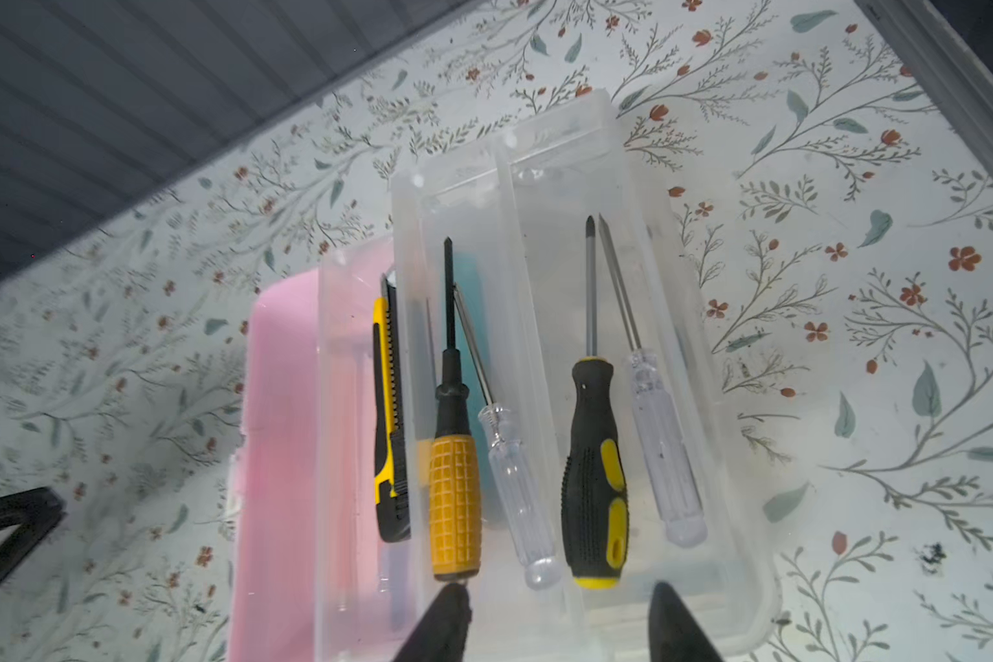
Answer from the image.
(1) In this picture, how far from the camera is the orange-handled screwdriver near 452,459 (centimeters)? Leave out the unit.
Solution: 18.9
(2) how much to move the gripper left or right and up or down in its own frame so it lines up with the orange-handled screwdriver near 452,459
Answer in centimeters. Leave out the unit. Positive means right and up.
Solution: -4.3, -3.3
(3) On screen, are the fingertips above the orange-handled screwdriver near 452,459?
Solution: no
